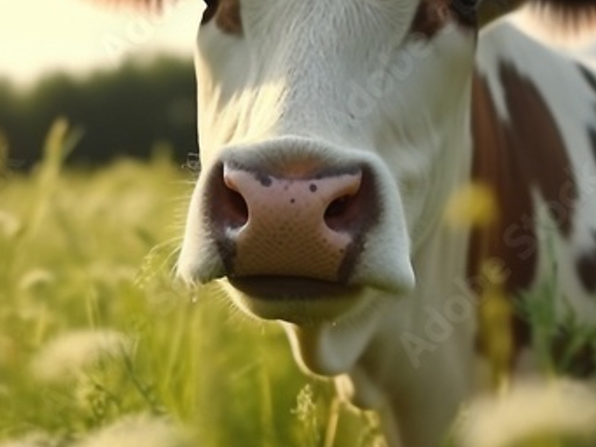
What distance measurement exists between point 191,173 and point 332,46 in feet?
2.67

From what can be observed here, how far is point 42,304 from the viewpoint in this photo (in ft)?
13.7

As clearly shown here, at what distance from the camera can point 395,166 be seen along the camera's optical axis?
3.11 metres

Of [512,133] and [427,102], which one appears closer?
[427,102]

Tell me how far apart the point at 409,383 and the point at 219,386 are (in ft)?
2.80

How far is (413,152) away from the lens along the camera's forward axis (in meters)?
3.17

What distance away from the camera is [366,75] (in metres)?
3.08

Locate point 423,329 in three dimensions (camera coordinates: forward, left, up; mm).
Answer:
(3468, -296, -248)

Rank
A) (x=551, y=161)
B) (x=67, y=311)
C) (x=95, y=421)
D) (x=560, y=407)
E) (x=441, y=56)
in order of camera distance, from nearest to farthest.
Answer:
(x=560, y=407) < (x=95, y=421) < (x=441, y=56) < (x=551, y=161) < (x=67, y=311)

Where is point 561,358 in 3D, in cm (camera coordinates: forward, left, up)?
(345, -62, -32)

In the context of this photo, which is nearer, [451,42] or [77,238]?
[451,42]

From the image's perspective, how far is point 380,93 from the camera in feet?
10.1

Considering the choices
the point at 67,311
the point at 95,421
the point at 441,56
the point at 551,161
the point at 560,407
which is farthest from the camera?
the point at 67,311

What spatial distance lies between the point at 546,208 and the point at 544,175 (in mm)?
143

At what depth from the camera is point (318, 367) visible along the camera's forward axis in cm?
325

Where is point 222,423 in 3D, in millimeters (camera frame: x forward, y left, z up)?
(2702, 137, -366)

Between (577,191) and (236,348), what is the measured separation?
1130 mm

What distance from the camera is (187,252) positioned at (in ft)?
9.22

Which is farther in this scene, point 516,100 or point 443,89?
point 516,100

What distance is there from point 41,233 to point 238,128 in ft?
11.3

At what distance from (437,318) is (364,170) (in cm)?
84

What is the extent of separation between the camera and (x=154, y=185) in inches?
354

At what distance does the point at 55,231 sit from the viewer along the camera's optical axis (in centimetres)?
693
